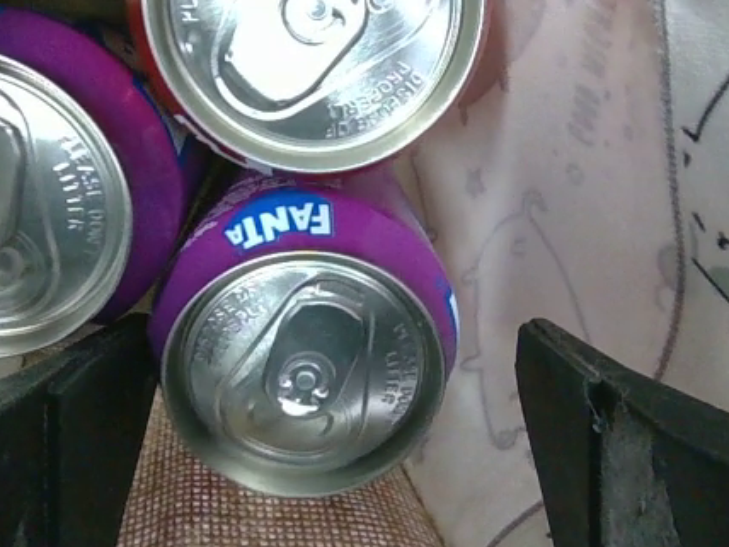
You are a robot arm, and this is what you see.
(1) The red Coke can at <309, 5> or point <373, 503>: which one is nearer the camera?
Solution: The red Coke can at <309, 5>
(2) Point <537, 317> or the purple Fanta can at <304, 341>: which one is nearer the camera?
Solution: The purple Fanta can at <304, 341>
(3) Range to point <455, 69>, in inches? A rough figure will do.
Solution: 4 in
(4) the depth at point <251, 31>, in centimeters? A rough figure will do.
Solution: 10 cm
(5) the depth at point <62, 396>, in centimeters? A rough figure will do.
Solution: 10 cm
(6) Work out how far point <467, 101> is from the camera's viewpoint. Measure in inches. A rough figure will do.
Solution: 6 in
